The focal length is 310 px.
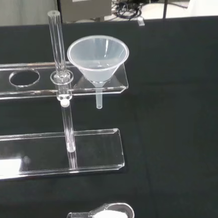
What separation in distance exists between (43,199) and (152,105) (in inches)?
12.53

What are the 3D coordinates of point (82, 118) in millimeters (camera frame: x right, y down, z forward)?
(-58, 20, 667)

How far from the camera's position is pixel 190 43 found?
0.90m

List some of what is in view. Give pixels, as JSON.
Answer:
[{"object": "clear upright post", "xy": [59, 51]}, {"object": "small clear scoop", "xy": [105, 215]}]

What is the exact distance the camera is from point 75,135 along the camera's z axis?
626 mm

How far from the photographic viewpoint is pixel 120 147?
605 millimetres

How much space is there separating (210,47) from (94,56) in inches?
20.10

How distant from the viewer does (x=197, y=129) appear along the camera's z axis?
0.64 metres

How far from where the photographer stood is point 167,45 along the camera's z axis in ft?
2.92

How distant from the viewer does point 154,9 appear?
2604 mm

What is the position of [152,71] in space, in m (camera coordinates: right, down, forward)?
(0.111, -0.098, 0.797)

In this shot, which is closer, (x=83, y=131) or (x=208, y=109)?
(x=83, y=131)

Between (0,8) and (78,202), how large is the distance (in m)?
1.59

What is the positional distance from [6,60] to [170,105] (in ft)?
1.47

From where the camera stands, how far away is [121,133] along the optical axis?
634 millimetres

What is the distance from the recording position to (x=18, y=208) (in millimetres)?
508

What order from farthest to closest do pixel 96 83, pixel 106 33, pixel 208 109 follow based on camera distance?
pixel 106 33 > pixel 208 109 > pixel 96 83

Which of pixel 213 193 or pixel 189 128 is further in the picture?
pixel 189 128
